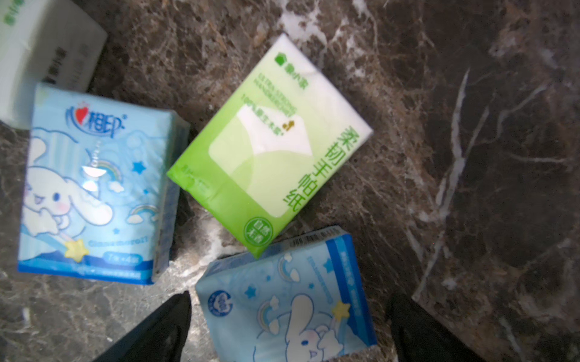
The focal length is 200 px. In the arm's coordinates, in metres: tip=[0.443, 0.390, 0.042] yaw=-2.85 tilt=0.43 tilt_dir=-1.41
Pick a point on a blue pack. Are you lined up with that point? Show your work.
Blue pack: pixel (288, 300)
Going straight down, the gripper lands at: (288, 300)
Gap right in the image ≈ 0.000 m
Gap up in the image ≈ 0.003 m
Image right, in the arm's axes = (cos(yaw), sin(yaw)) = (cos(-2.85), sin(-2.85)) = (-0.958, -0.287)
Image up, in the arm's axes = (-sin(yaw), cos(yaw)) = (0.287, -0.958)
Move = gap right × image right + gap up × image up = 0.000 × (-0.958, -0.287) + 0.003 × (0.287, -0.958) = (0.001, -0.003) m
New position = tip + move = (0.443, 0.390) + (0.001, -0.003) = (0.444, 0.387) m
Length of the move = √(0.001² + (-0.003)²) = 0.003 m
Lined up (within 0.02 m)? 0.003 < 0.02, so yes
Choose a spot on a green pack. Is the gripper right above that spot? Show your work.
Green pack: pixel (270, 147)
Going straight down, the gripper lands at: (288, 300)
Gap right in the image ≈ -0.008 m
Gap up in the image ≈ 0.066 m
Image right, in the arm's axes = (cos(yaw), sin(yaw)) = (cos(-2.85), sin(-2.85)) = (-0.958, -0.287)
Image up, in the arm's axes = (-sin(yaw), cos(yaw)) = (0.287, -0.958)
Move = gap right × image right + gap up × image up = -0.008 × (-0.958, -0.287) + 0.066 × (0.287, -0.958) = (0.027, -0.061) m
New position = tip + move = (0.443, 0.390) + (0.027, -0.061) = (0.470, 0.329) m
Length of the move = √(0.027² + (-0.061)²) = 0.067 m
Lined up (within 0.02 m)? 0.067 ≥ 0.02, so no
